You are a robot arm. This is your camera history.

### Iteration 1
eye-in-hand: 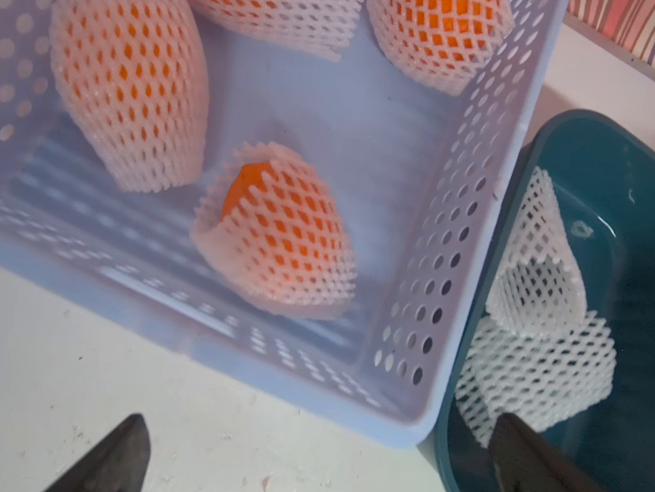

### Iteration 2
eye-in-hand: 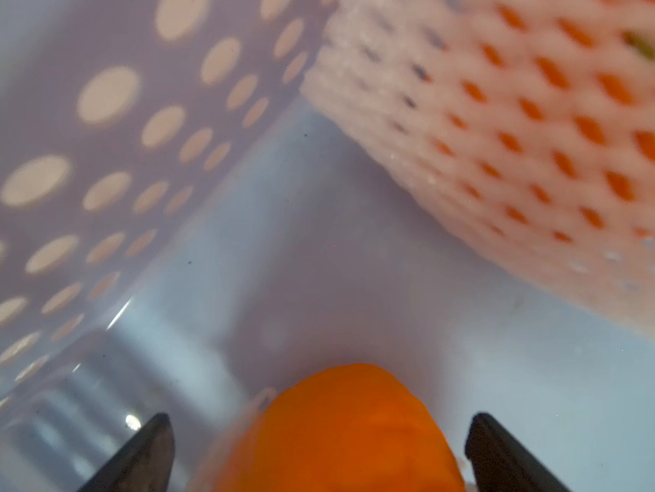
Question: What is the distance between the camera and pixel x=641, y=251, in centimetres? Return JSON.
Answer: {"value_cm": 6.6}

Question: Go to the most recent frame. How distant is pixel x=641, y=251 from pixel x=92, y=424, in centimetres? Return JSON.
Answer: {"value_cm": 15.3}

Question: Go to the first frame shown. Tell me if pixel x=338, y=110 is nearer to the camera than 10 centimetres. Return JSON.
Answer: {"value": false}

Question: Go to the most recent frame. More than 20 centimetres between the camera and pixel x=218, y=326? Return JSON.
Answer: {"value": false}

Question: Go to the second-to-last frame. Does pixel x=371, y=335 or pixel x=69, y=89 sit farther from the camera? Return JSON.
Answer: {"value": "pixel x=371, y=335"}

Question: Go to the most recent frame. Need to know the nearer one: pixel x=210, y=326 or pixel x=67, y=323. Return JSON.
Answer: {"value": "pixel x=67, y=323"}

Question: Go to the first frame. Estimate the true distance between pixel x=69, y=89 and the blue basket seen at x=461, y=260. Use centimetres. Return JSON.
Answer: {"value_cm": 20.8}

